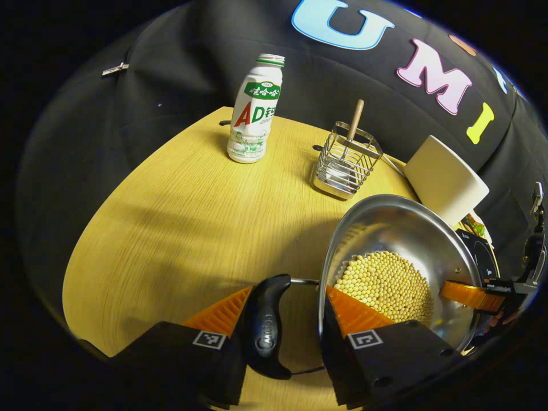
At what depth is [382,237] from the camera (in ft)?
0.677

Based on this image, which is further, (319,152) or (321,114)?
(321,114)

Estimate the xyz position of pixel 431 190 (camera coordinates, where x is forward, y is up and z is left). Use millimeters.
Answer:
(317, 43, -370)

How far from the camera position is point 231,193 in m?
0.233

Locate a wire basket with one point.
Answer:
(345, 165)

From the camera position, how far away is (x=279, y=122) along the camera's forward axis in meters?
0.462

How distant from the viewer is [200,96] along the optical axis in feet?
1.527

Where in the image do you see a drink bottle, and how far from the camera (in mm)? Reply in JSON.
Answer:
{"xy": [253, 111], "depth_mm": 214}

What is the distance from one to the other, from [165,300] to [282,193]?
208 mm

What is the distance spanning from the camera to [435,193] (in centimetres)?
30.2

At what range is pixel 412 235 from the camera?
202 mm

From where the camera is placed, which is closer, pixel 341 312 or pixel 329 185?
pixel 341 312

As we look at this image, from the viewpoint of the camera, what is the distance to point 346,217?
14.8cm

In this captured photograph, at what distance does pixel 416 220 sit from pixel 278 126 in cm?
39.5

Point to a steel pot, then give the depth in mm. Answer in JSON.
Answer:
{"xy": [408, 228], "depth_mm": 201}

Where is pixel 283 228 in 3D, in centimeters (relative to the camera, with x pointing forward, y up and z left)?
(21.5, -3.0, -1.1)

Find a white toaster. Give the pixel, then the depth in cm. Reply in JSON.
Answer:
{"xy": [444, 177], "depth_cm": 27.6}

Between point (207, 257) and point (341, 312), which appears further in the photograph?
point (207, 257)

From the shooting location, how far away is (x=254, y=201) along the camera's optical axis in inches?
9.22

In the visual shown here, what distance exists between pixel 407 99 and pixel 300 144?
0.498 metres

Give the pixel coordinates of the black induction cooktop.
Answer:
(479,257)
